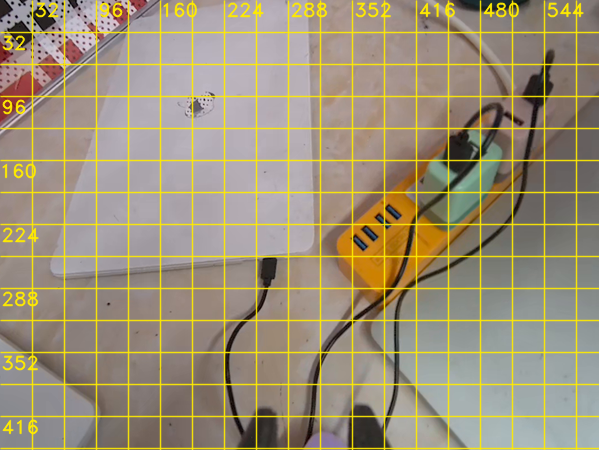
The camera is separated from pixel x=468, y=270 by 24.8 cm.
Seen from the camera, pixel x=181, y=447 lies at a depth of 24.3 cm.
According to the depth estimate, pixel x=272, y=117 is 33.9 cm from the camera.
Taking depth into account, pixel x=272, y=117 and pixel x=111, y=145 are 15.3 cm apart.
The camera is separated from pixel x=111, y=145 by 35.6 cm.
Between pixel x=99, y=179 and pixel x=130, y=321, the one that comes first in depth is pixel x=130, y=321.
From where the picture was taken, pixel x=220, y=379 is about 25.7 cm away.
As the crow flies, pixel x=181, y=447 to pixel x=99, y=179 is 21.8 cm.
